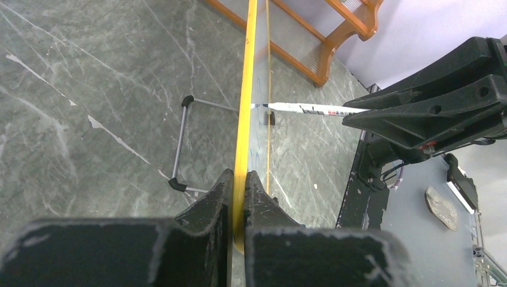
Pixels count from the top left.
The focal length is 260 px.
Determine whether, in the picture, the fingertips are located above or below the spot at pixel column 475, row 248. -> Above.
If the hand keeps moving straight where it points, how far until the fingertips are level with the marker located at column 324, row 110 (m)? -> About 0.112 m.
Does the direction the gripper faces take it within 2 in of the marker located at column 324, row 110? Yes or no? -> no
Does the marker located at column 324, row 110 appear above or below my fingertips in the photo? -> Above.
